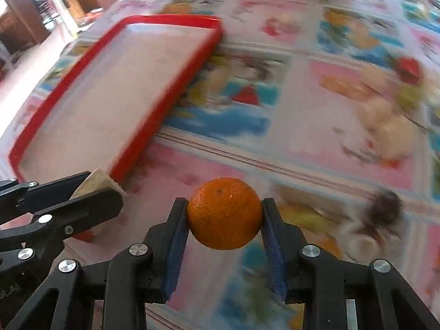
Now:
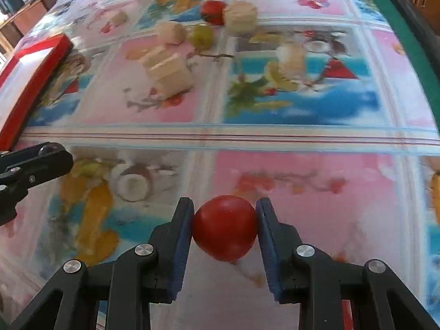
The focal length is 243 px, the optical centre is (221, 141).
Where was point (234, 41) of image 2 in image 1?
[427, 111]
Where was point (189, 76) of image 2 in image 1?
[411, 144]
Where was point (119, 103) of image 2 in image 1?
[333, 145]
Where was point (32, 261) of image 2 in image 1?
[207, 318]
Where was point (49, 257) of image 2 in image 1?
[244, 317]
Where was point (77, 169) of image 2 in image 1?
[288, 216]
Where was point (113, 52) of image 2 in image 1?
[300, 70]
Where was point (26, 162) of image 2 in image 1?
moved
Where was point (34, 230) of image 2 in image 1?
[212, 282]
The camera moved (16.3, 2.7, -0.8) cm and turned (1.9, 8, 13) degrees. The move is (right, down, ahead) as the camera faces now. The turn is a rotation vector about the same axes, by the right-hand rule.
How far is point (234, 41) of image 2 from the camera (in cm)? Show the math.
In image 1: (427, 111)
Lens distortion: too large to triangulate
Depth by eye ≈ 22.2 cm
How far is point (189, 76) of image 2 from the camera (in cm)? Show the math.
In image 1: (411, 144)
Lens distortion: too large to triangulate
Depth by eye ≈ 19.1 cm
